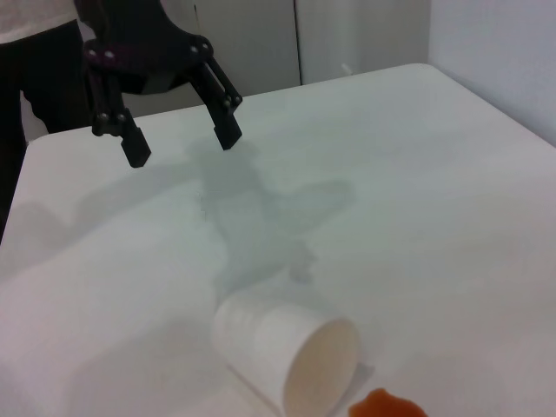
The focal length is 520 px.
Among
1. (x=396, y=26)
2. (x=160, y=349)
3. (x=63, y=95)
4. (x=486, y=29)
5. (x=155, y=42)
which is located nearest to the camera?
(x=155, y=42)

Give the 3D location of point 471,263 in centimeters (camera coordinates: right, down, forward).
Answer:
(16.4, 4.7, 46.4)

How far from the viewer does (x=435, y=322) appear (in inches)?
16.24

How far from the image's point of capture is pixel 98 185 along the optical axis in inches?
24.17

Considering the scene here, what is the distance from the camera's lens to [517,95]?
0.666 meters

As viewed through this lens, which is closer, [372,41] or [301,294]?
[301,294]

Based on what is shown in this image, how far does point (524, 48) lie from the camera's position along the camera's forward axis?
24.94 inches

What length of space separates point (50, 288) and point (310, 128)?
14.64 inches

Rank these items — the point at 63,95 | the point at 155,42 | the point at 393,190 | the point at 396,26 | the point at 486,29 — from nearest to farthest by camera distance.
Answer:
1. the point at 155,42
2. the point at 393,190
3. the point at 486,29
4. the point at 396,26
5. the point at 63,95

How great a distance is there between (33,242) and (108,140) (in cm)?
21.3

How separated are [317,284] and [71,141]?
434 mm

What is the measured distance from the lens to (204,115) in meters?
0.748

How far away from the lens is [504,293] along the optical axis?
434mm

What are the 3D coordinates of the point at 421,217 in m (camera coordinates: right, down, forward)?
(0.136, 0.008, 0.522)

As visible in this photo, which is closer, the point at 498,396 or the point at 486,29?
the point at 498,396

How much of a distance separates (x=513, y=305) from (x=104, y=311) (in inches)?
13.21

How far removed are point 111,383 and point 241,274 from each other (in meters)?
0.140

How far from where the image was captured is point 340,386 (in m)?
0.360

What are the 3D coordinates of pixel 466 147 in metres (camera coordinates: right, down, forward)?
(0.216, -0.074, 0.624)

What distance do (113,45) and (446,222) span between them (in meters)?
0.340

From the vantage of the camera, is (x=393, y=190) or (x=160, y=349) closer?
(x=160, y=349)

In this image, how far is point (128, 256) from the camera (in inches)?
19.87

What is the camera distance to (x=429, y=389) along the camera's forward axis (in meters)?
0.365
